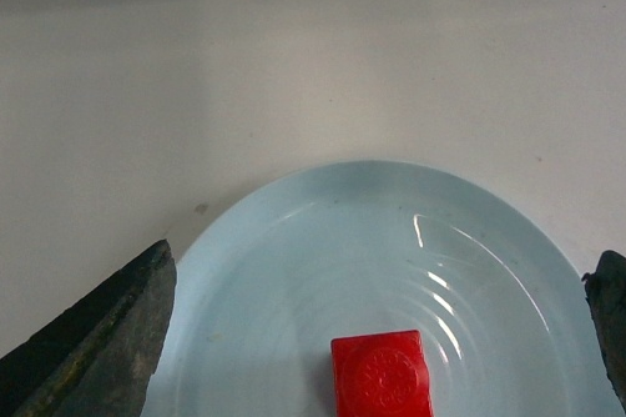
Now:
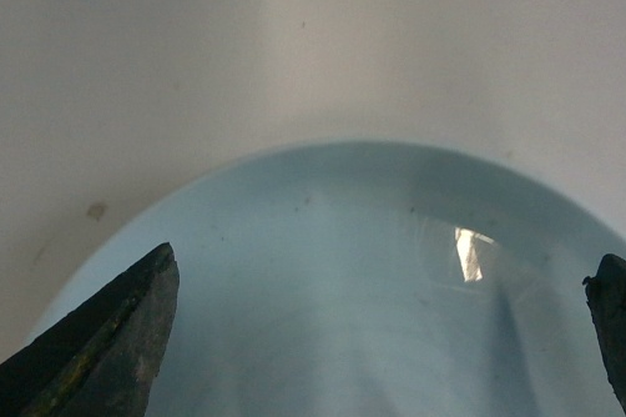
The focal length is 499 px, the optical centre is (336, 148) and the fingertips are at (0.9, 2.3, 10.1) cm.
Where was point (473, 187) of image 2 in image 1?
[437, 193]
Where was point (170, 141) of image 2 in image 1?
[247, 168]
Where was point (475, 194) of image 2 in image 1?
[438, 196]
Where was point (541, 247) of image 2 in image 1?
[480, 229]
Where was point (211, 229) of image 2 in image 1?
[274, 217]
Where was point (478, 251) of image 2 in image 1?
[440, 231]
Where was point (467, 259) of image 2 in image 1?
[434, 236]
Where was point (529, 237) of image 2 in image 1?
[472, 223]
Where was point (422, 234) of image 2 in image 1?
[406, 221]
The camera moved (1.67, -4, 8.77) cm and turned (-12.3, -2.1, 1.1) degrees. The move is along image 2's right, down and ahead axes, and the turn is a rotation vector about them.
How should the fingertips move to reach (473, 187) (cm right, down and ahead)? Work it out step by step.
In image 1: (437, 193)
Lens distortion: small
Without the rotation = (437, 193) rotated by (12.3, 2.1, -1.1) degrees = (457, 83)
Disparity in y = 83 - 187 = -104 px
Pixels from centre = 83 - 148 = -65 px
Depth = (focal length × move down - pixels from centre × move ahead) / disparity = (499 × (-4) - (-65) × 8.77) / (-104) = (-1996 - (-570.05)) / (-104) = -1425.95 / (-104) = 13.7 cm
Right of the camera = (x - centre x) × depth / focal length = (473 - 336) × 13.7 / 499 = 3.8 cm
Down from the camera = (y - centre y) × depth / focal length = (187 - 148) × 13.7 / 499 = 1.1 cm
From the fingertips = (right, down, depth) - fingertips = (3.8, 1.1, 13.7) - (0.9, 2.3, 10.1) = (2.9, -1.2, 3.6) cm
Between the fingers? no
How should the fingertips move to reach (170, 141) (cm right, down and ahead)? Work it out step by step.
In image 1: (247, 168)
Lens distortion: small
Without the rotation = (247, 168) rotated by (12.3, 2.1, -1.1) degrees = (264, 62)
Disparity in x = 264 - 170 = 94 px
Pixels from centre = 264 - 336 = -72 px
Depth = (focal length × move right - pixels from centre × move ahead) / disparity = (499 × 1.67 - (-72) × 8.77) / 94 = (833.33 - (-631.44)) / 94 = 1464.77 / 94 = 15.6 cm
Right of the camera = (x - centre x) × depth / focal length = (170 - 336) × 15.6 / 499 = -5.2 cm
Down from the camera = (y - centre y) × depth / focal length = (141 - 148) × 15.6 / 499 = -0.2 cm
From the fingertips = (right, down, depth) - fingertips = (-5.2, -0.2, 15.6) - (0.9, 2.3, 10.1) = (-6.1, -2.5, 5.5) cm
Between the fingers? no
